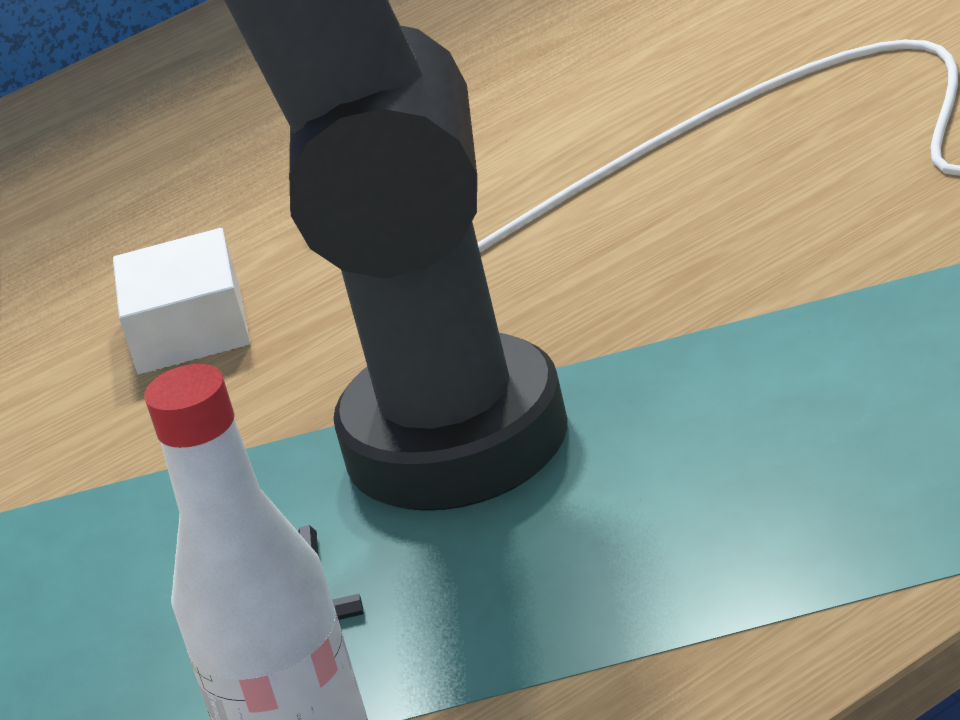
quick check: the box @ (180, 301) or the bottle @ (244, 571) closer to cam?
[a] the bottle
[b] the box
[a]
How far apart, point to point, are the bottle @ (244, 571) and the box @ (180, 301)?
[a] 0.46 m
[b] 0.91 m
[a]
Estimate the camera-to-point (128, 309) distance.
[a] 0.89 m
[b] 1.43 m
[b]
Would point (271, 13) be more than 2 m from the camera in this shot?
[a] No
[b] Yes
[a]
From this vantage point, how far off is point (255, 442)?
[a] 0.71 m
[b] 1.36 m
[b]
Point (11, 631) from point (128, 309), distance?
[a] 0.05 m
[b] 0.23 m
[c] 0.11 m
[b]
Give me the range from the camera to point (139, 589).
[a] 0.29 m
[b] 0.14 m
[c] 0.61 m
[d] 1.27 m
[d]
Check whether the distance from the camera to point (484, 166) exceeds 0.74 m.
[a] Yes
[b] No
[a]
